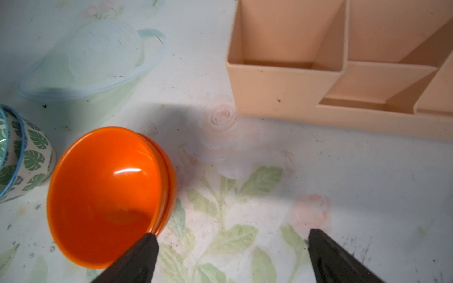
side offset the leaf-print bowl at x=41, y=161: left: 25.3 centimeters
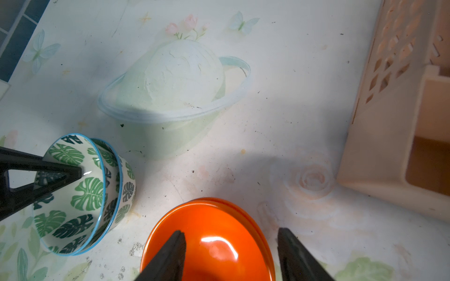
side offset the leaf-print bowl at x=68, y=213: left: 20.2 centimeters
